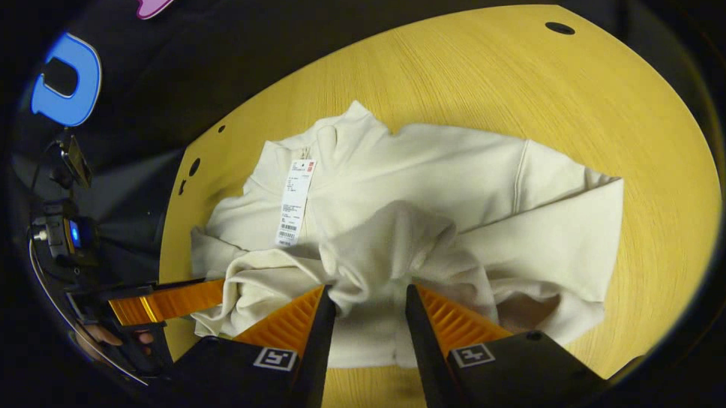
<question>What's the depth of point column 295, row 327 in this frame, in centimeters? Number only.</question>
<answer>9.9</answer>
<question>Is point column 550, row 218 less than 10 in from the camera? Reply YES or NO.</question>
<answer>YES</answer>
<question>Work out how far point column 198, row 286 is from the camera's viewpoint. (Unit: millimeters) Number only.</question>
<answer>183</answer>
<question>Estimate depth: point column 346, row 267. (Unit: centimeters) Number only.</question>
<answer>14.7</answer>
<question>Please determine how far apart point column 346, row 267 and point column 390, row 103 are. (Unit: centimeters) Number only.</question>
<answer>24.7</answer>
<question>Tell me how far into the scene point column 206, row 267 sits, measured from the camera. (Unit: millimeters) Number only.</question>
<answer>304</answer>
